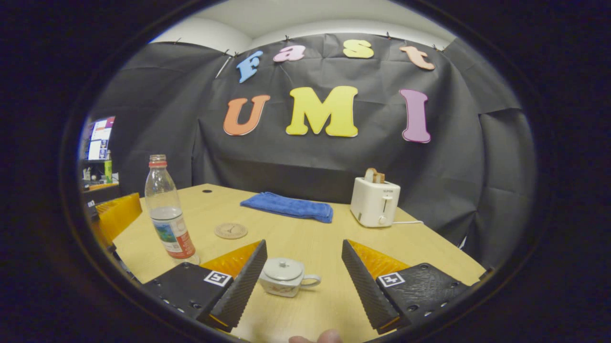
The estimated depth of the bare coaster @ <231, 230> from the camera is 35.3 cm.
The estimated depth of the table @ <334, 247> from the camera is 33.4 cm.
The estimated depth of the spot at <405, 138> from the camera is 55.5 cm.
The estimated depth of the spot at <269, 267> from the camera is 17.1 cm.
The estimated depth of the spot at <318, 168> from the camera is 71.6 cm.
